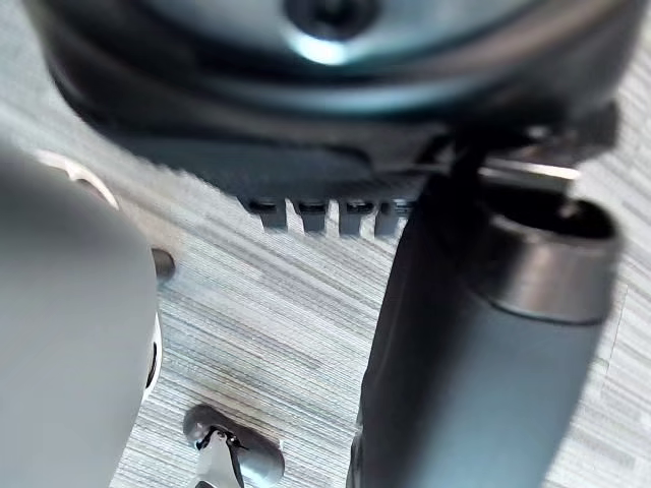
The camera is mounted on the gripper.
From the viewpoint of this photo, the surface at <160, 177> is 51.3 cm away.
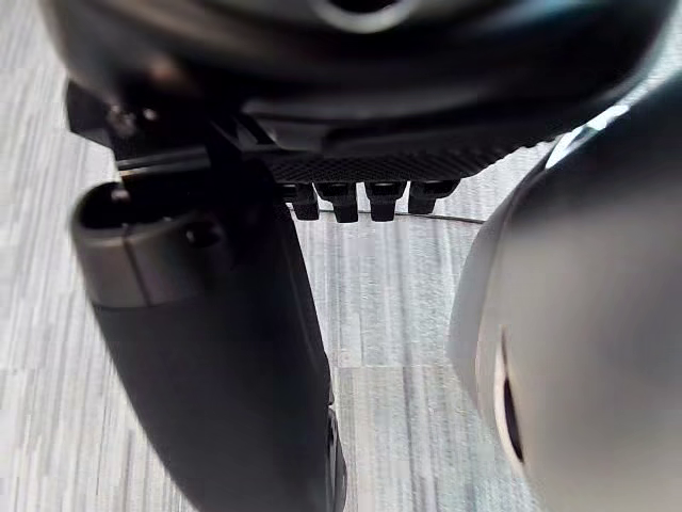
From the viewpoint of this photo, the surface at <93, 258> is 4.4 cm away.
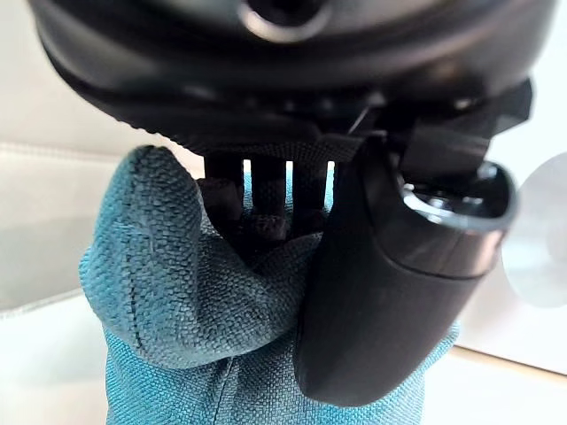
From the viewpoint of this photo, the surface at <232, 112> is 5.1 cm away.
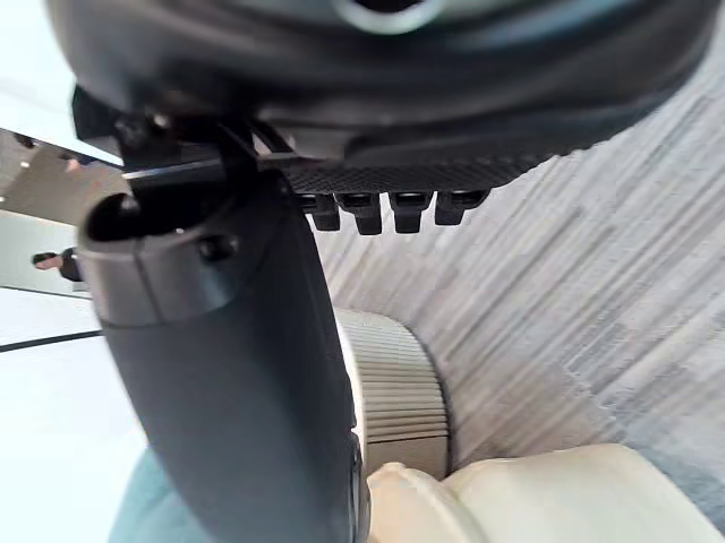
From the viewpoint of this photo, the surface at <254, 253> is 5.2 cm away.
